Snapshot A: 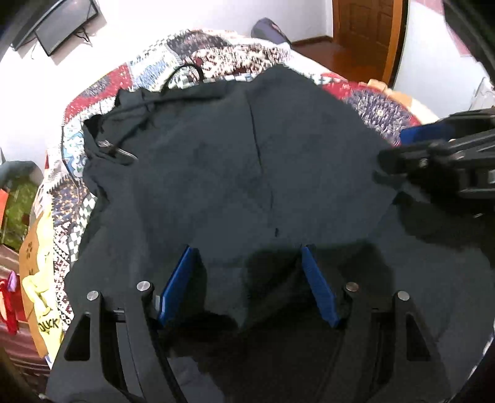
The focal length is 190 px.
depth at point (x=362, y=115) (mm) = 223
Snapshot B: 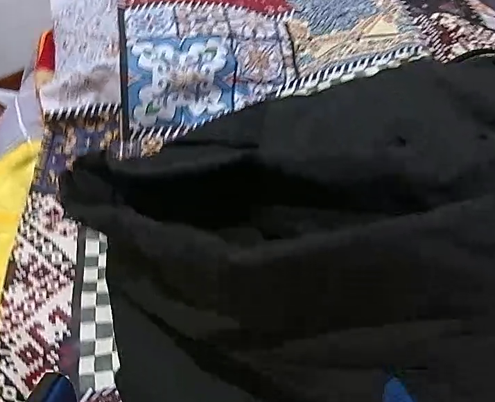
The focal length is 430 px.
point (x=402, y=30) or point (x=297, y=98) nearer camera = point (x=297, y=98)
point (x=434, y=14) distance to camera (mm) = 509
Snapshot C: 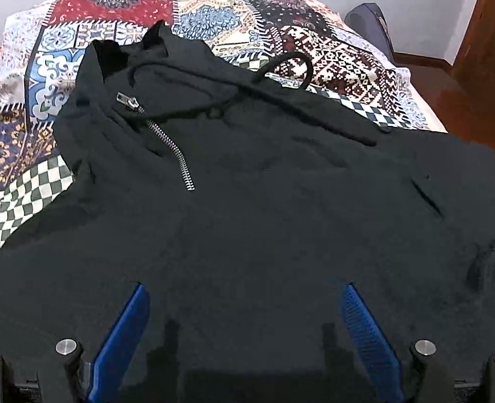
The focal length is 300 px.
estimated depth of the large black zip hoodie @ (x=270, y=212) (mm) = 208
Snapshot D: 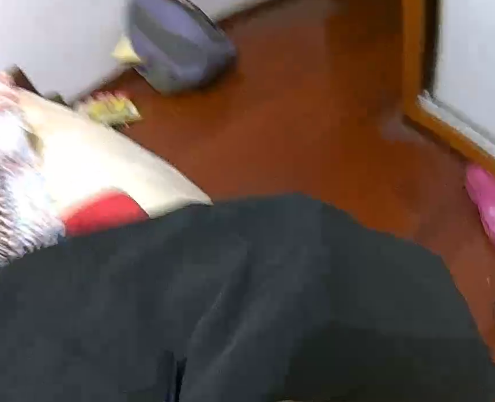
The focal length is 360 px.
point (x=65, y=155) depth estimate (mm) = 375
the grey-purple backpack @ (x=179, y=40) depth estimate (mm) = 1130
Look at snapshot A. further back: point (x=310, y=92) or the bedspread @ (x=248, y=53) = bedspread @ (x=248, y=53)
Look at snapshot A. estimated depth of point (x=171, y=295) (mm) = 70
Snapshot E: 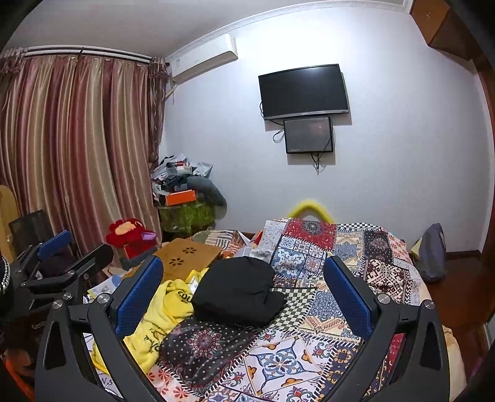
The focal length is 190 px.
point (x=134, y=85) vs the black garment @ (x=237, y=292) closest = black garment @ (x=237, y=292)
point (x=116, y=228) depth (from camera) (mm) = 1067
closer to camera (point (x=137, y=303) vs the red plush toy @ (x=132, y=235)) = point (x=137, y=303)
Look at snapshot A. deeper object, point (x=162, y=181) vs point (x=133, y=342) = point (x=162, y=181)
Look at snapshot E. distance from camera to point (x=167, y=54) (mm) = 1723
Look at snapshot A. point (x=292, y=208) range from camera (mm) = 136
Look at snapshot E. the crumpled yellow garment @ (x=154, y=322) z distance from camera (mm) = 442
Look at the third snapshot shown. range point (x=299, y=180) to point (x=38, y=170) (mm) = 288
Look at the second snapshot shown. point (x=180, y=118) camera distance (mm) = 488
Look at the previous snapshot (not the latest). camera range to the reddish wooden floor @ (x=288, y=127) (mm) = 1026
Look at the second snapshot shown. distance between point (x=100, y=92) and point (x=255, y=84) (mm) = 186
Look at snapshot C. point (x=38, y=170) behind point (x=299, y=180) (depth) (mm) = 59
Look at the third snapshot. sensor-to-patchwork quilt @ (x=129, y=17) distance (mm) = 444
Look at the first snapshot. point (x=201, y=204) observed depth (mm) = 144
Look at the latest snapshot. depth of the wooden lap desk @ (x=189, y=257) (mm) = 951
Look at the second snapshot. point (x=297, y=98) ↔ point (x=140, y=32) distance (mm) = 257
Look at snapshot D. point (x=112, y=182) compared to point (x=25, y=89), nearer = point (x=112, y=182)
